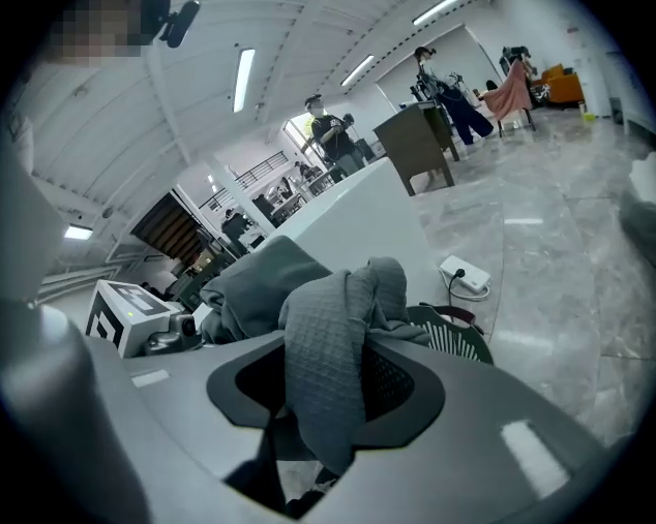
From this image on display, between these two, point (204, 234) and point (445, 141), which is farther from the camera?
point (445, 141)

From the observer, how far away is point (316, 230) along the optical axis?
11.89 inches

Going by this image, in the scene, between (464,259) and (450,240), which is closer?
(464,259)

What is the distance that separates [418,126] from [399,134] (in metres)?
0.173

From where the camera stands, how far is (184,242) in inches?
126.73

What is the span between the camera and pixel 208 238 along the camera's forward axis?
601 mm

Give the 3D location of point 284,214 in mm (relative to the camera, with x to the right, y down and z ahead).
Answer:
(-1010, -1091, 3422)

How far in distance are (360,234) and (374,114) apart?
5699 millimetres

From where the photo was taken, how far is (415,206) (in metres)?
1.201

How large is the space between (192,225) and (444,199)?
16.280ft

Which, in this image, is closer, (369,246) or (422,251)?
(369,246)

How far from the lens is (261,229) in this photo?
264.3 centimetres

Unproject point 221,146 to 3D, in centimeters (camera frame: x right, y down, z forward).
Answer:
(-217.7, -235.9, 236.7)

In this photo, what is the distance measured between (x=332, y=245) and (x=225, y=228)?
3341mm

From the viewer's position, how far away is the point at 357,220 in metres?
0.350

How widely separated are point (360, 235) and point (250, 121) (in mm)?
4200

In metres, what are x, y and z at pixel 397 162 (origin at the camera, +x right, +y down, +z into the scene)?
(0.630, -0.891, 1.191)

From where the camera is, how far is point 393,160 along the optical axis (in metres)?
1.206

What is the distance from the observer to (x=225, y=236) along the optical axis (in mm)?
2983

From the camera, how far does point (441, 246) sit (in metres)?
0.728

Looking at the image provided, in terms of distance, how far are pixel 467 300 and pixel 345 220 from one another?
56.1 centimetres

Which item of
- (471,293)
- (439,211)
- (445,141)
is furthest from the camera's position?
(445,141)

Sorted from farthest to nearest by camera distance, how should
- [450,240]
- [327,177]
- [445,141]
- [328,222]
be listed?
[327,177], [445,141], [450,240], [328,222]
